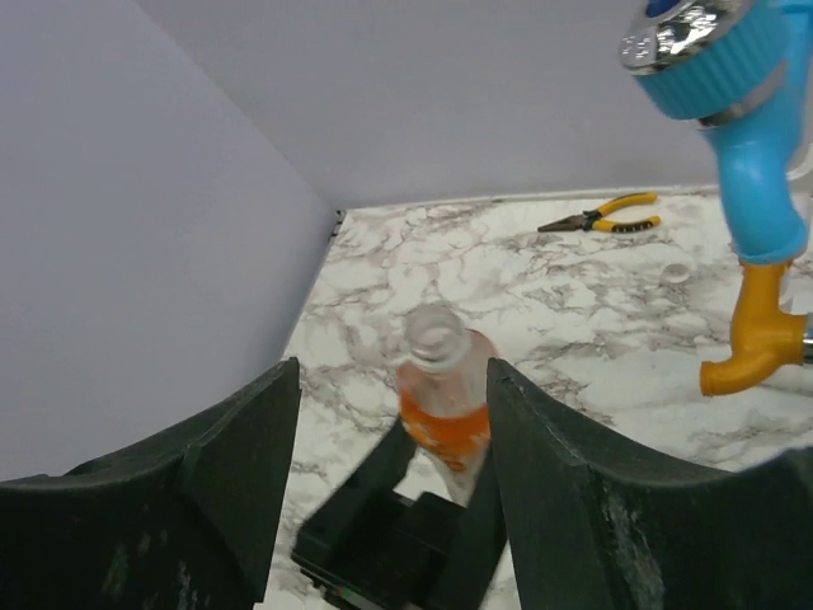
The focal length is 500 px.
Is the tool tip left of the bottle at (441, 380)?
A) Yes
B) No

A) Yes

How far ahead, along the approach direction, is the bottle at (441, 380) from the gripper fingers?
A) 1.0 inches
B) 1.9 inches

B) 1.9 inches

